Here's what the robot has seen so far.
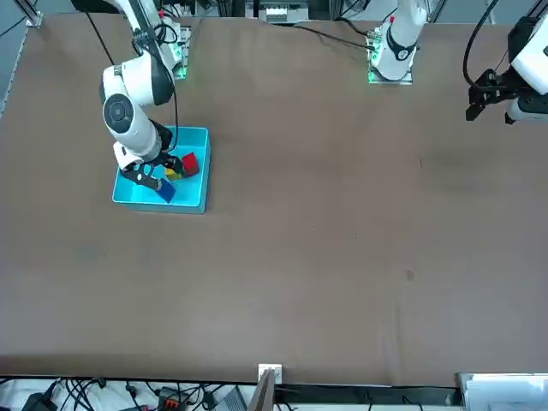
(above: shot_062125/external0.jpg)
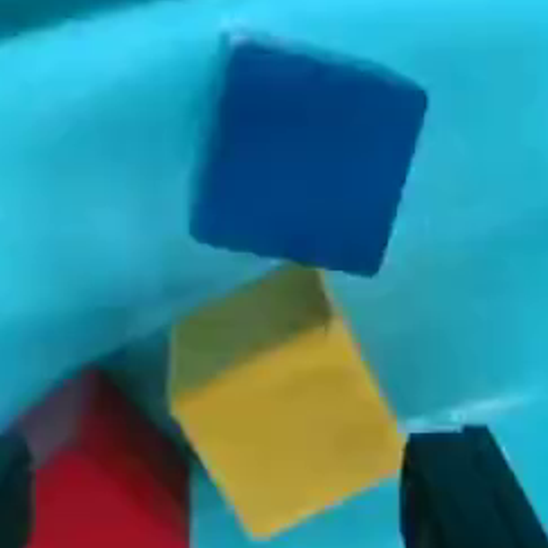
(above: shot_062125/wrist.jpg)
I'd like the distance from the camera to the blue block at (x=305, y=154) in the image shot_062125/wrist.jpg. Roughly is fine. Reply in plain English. The blue block at (x=305, y=154) in the image shot_062125/wrist.jpg has a depth from the camera of 0.21 m.
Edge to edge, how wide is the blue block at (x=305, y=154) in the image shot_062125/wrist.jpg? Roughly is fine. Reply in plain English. For the blue block at (x=305, y=154) in the image shot_062125/wrist.jpg, the width is 0.05 m.
